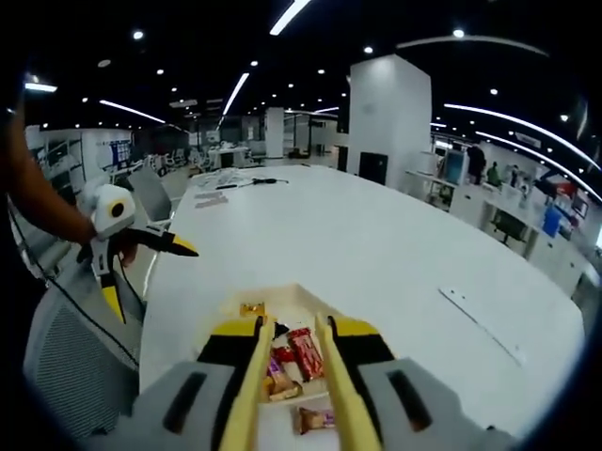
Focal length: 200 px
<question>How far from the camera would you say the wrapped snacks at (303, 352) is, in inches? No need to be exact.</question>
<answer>about 9 in</answer>
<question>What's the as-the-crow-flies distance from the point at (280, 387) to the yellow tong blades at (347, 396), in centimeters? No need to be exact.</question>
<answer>about 19 cm</answer>
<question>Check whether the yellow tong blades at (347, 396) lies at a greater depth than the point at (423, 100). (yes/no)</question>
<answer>no</answer>
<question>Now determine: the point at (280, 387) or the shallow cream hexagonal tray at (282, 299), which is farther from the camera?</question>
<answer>the shallow cream hexagonal tray at (282, 299)</answer>
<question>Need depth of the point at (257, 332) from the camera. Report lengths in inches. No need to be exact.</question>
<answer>about 3 in</answer>
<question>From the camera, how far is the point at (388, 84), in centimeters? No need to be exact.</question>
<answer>about 205 cm</answer>
